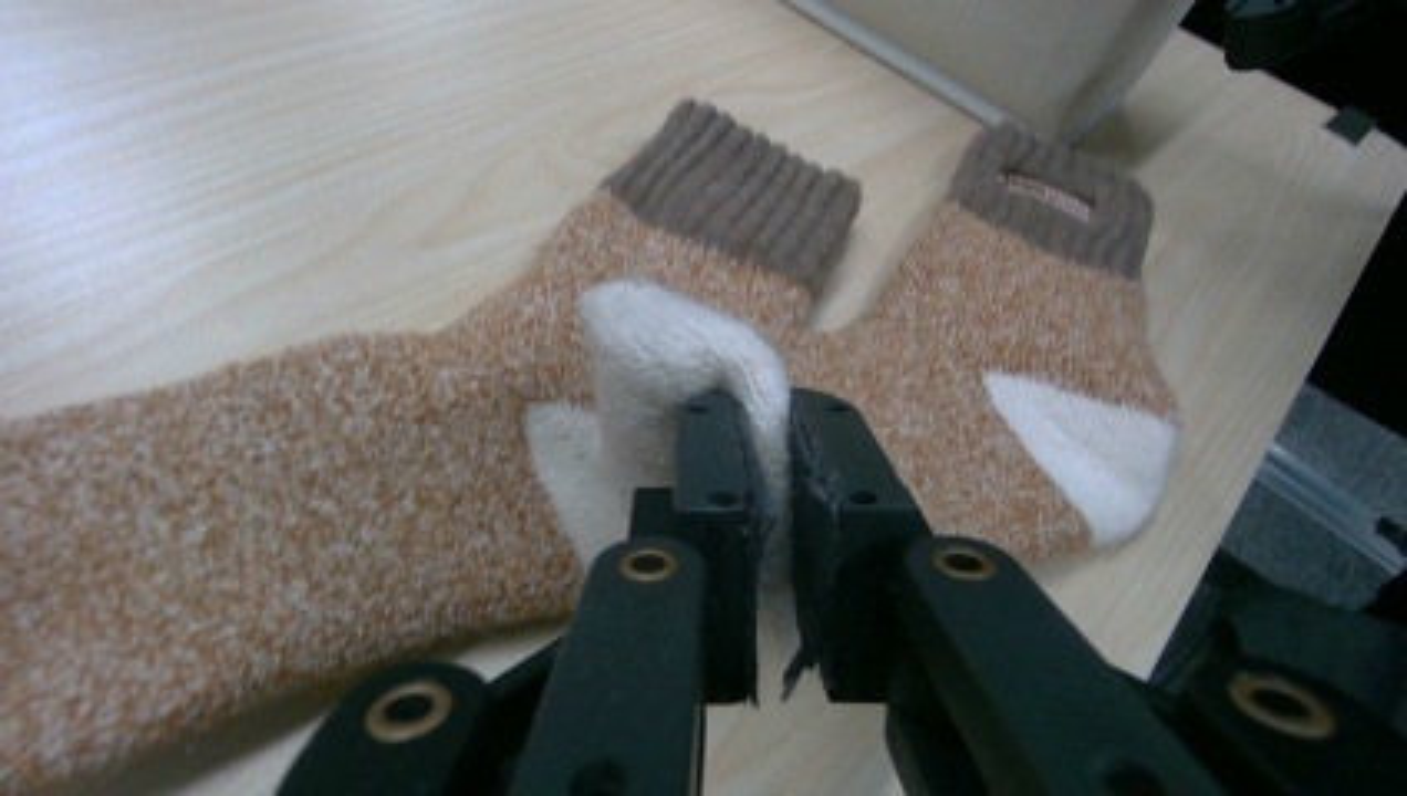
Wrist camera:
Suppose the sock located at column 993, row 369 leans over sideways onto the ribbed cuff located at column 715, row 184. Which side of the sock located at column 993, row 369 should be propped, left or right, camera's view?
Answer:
Left.
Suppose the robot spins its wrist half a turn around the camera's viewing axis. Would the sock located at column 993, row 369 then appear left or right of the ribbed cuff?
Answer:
Left.
